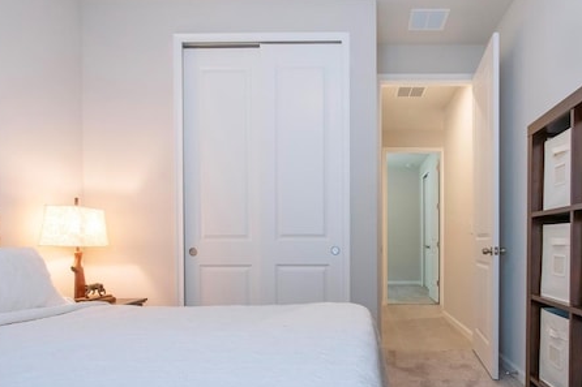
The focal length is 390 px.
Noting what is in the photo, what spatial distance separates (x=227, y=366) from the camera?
94cm

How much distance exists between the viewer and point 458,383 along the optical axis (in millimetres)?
2510

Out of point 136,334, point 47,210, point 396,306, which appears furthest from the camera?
point 396,306

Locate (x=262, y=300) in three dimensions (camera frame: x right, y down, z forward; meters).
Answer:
(-0.20, 0.79, 2.82)

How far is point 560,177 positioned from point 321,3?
2.16 m

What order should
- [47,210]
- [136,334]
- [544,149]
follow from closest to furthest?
[136,334], [544,149], [47,210]

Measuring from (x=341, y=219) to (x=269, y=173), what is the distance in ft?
2.04

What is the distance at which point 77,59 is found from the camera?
2939 millimetres

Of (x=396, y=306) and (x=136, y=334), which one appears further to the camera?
(x=396, y=306)

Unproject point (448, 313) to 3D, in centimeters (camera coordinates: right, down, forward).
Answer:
(191, 147, 467)

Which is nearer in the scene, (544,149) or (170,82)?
(544,149)

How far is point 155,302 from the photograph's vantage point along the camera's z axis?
2.86 metres

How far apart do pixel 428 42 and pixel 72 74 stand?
2.87m

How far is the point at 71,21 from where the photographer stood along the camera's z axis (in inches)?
114

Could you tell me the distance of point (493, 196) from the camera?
8.92ft

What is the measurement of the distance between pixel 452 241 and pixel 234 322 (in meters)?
3.84

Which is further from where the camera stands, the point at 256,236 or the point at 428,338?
the point at 428,338

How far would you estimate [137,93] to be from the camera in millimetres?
2969

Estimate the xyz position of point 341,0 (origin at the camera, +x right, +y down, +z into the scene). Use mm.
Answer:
(363, -1383, 2932)

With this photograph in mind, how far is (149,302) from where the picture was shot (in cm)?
286

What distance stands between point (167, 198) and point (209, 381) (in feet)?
7.26

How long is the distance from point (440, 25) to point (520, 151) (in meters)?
1.24

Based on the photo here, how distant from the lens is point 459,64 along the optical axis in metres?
3.52
